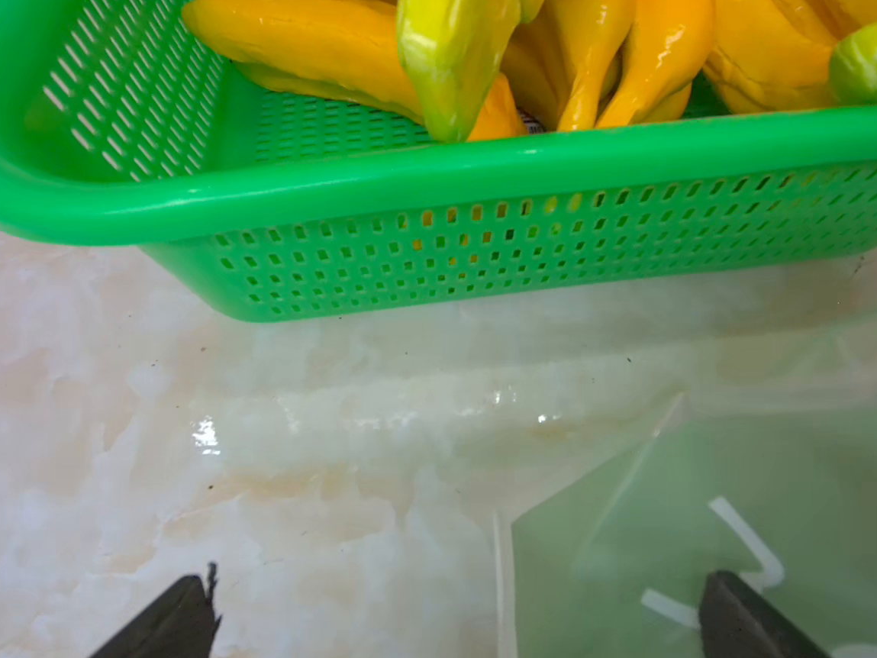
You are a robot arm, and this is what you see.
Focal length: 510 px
Relative to my fingers, the green basket @ (505, 174) is on my right.
The up/down offset of the green basket @ (505, 174) from the tool axis, in the tool frame, is 0.063 meters up.
